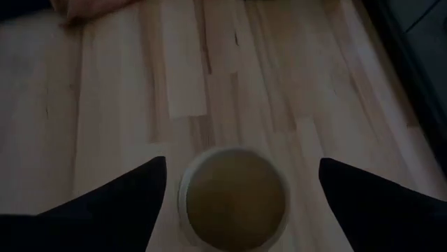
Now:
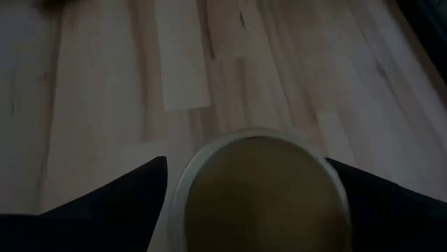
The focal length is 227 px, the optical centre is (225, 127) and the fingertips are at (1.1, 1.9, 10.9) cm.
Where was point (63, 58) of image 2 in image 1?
[86, 71]
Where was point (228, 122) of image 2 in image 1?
[221, 128]
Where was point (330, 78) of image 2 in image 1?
[309, 89]
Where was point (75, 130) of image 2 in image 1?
[97, 132]
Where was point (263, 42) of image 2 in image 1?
[253, 58]
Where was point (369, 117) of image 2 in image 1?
[339, 122]
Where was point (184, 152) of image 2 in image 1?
[184, 152]
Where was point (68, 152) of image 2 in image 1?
[92, 150]
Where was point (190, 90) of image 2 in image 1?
[190, 101]
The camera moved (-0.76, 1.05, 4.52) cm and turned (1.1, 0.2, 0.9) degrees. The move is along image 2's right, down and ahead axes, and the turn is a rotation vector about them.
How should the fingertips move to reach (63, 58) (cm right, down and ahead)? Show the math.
In image 1: (86, 71)
Lens distortion: small
Without the rotation = (86, 71) rotated by (-1.1, -0.2, -0.9) degrees = (85, 78)
Disparity in x = 85 − 63 = 22 px
Pixels from centre = 85 − 225 = -140 px
Depth = (focal length × move right − pixels from centre × move ahead) / disparity = (227 × (-0.76) − (-140) × 4.52) / 22 = (-172.52 − (-632.8)) / 22 = 460.28 / 22 = 20.9 cm
Right of the camera ≈ -15.1 cm
Down from the camera ≈ -6.5 cm
From the fingertips = (right, down, depth) − fingertips = (-15.1, -6.5, 20.9) − (1.1, 1.9, 10.9) = (-16.2, -8.4, 10.0) cm
If I closed now, would that point be between the fingertips? no
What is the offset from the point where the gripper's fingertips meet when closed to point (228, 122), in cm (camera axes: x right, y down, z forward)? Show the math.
In image 1: (221, 128)
Lens distortion: small
Without the rotation = (221, 128) rotated by (-1.1, -0.2, -0.9) degrees = (220, 132)
Disparity in y = 132 − 122 = 10 px
Pixels from centre = 132 − 127 = 5 px
Depth = (focal length × move down − pixels from centre × move ahead) / disparity = (227 × 1.05 − 5 × 4.52) / 10 = (238.35 − 22.6) / 10 = 215.75 / 10 = 21.6 cm
Right of the camera = (x − centre x) × depth / focal length = (228 − 225) × 21.6 / 227 = 0.3 cm
Down from the camera = (y − centre y) × depth / focal length = (122 − 127) × 21.6 / 227 = -0.5 cm
From the fingertips = (right, down, depth) − fingertips = (0.3, -0.5, 21.6) − (1.1, 1.9, 10.9) = (-0.8, -2.4, 10.7) cm
If I closed now, would that point be between the fingertips? no
